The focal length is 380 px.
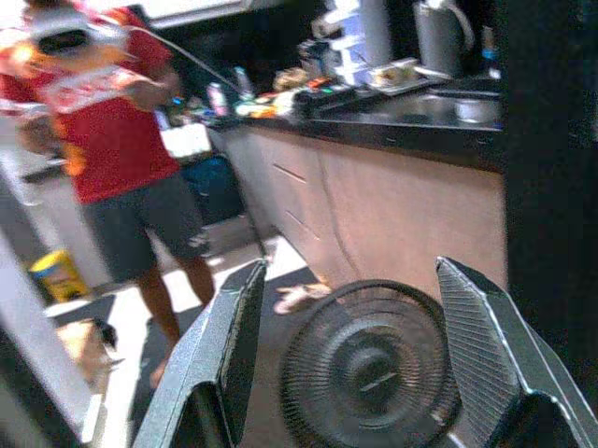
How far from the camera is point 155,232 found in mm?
1278

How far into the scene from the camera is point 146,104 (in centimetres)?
106.8

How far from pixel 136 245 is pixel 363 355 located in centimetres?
90.0

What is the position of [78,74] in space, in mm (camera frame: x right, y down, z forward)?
(-612, -418, 1045)

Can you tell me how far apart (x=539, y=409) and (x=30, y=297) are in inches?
52.53

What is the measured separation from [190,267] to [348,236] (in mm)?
595

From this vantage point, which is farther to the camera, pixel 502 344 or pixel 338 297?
pixel 338 297

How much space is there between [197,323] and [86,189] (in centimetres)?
125.7

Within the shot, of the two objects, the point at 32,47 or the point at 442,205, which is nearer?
the point at 442,205

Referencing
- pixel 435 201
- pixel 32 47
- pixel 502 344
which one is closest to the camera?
pixel 502 344

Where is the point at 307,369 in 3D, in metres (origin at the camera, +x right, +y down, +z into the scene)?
(0.011, 0.229, 0.602)

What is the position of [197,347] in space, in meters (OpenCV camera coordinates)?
(-0.020, 0.024, 0.074)

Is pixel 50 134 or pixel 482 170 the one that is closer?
pixel 482 170

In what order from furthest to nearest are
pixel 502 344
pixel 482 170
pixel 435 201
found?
pixel 435 201
pixel 482 170
pixel 502 344

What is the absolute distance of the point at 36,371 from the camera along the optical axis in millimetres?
1010

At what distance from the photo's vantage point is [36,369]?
101.4 cm

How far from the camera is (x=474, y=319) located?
8.6cm

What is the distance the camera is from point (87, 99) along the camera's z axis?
1.065 meters

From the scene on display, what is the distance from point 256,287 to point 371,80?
145.6 cm

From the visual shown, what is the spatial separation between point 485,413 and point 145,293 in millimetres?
1408

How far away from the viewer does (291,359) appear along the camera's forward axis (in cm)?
59.9

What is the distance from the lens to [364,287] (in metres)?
0.646

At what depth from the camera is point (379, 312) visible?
0.654 meters
